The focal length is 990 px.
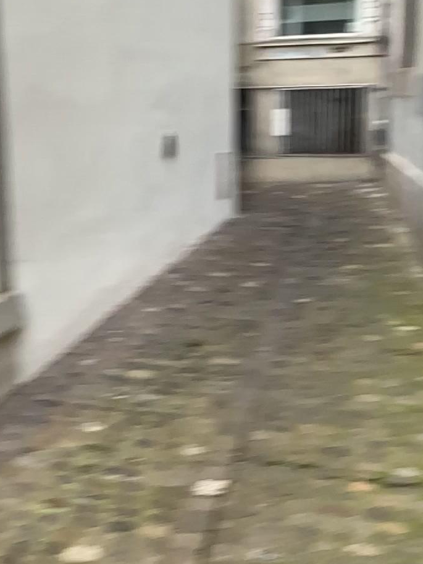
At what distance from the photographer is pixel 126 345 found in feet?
13.8

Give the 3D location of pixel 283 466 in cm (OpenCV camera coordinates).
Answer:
(23, 58, 316)

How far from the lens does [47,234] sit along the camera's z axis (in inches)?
165

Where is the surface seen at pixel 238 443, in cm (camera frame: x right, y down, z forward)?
(9, 54, 333)

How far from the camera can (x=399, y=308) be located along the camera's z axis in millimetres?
4727

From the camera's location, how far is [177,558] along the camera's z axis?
2.64 meters

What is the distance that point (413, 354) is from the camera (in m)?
4.14

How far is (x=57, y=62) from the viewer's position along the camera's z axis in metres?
4.23

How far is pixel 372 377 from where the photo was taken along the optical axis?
12.8 feet

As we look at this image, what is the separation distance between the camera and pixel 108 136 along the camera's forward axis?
4.81m

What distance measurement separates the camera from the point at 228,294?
194 inches

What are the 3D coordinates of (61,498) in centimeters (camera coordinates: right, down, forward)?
(-45, 65, 293)
